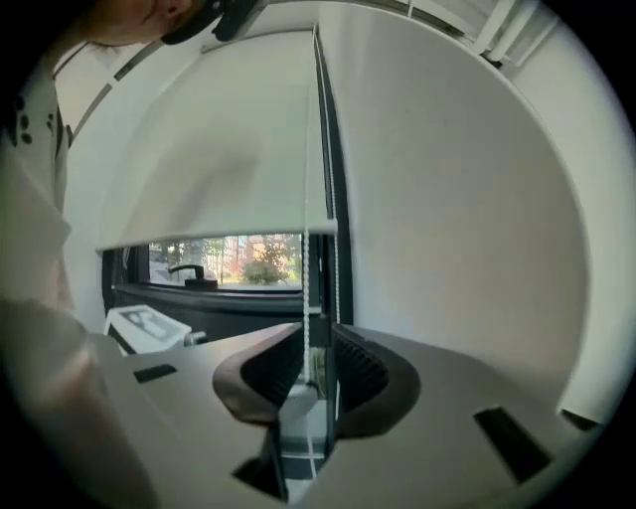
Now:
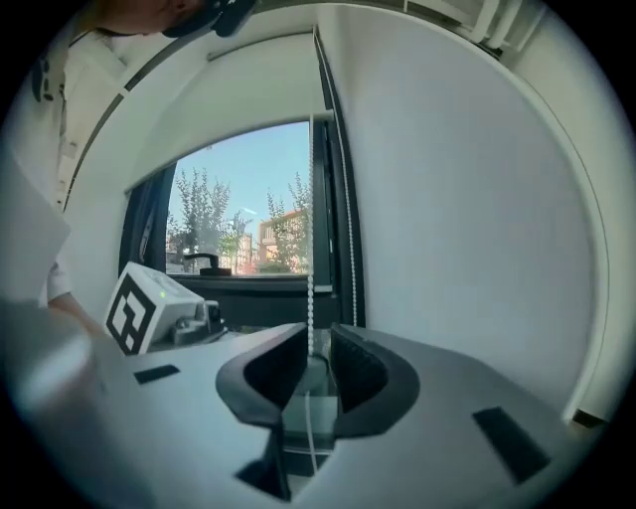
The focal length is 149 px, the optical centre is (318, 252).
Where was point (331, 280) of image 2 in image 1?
[320, 300]
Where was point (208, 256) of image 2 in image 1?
[193, 268]
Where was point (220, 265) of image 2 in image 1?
[205, 276]
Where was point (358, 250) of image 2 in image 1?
[348, 273]
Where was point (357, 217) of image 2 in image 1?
[348, 239]
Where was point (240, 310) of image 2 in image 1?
[228, 328]
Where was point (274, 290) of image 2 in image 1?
[262, 310]
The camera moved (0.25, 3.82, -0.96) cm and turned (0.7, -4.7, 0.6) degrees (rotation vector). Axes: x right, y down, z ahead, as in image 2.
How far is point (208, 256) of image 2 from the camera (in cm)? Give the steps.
Match in image 1: (193, 268)
Lens distortion: too large to triangulate
Depth ≈ 38.2 cm
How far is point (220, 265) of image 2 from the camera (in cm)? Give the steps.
Match in image 1: (205, 276)
Lens distortion: too large to triangulate
Depth ≈ 40.6 cm
